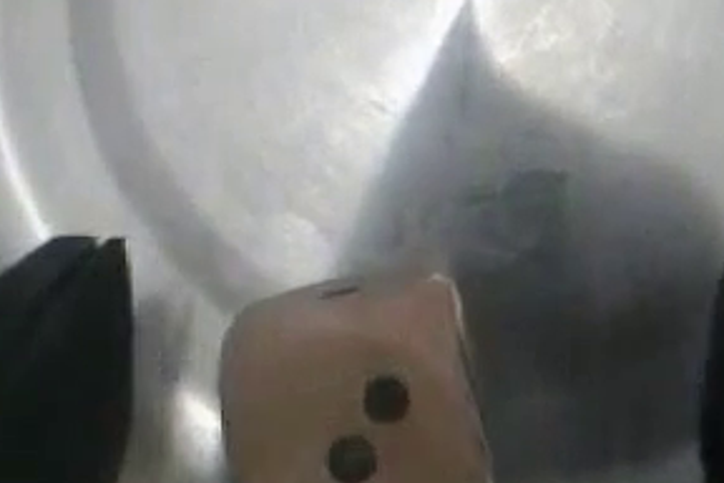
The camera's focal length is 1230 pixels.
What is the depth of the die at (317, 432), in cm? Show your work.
Physical size ≈ 2.8 cm
Opposite edges: (223, 450), (476, 403)
Apparent size = √((476 - 223)² + (450 - 403)²) = 257 px
Distance = focal length × physical size / apparent size = 1230 × 2.8 / 257 = 13.4 cm
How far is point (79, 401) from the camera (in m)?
0.104
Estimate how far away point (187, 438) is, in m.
0.163
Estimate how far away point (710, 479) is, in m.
0.119
